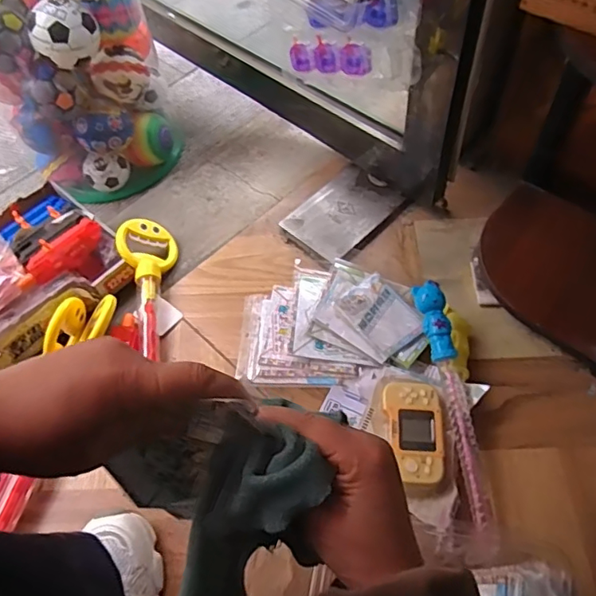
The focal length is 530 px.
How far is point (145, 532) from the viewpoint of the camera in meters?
0.64

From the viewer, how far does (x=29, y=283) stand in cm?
83.1

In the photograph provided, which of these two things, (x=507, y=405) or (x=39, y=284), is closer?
(x=507, y=405)

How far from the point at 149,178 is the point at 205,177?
0.16 m

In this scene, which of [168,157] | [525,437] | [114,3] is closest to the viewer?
[525,437]

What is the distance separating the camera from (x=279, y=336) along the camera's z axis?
0.79 meters

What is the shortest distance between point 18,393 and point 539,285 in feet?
2.44

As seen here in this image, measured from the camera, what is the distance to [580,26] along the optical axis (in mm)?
490

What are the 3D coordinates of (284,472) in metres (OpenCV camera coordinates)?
(-0.007, 0.093, 0.286)

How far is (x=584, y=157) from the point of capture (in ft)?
2.68

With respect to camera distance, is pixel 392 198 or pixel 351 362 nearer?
pixel 351 362

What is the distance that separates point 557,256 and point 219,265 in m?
0.54

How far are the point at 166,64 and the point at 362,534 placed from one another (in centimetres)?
133.4

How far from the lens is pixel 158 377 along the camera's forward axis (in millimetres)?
277

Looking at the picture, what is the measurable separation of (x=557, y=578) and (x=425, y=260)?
1.655ft

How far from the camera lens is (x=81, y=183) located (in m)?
1.10

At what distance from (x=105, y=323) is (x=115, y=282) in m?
0.13

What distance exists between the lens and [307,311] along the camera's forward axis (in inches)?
31.36

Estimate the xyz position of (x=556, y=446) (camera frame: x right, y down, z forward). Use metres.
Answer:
(0.332, 0.190, 0.685)

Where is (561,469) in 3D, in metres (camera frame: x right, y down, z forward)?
(0.330, 0.215, 0.669)

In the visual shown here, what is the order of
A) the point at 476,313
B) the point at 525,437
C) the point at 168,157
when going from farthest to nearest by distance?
the point at 168,157 > the point at 476,313 > the point at 525,437

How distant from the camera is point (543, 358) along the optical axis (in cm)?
75.2

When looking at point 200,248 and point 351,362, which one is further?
point 200,248
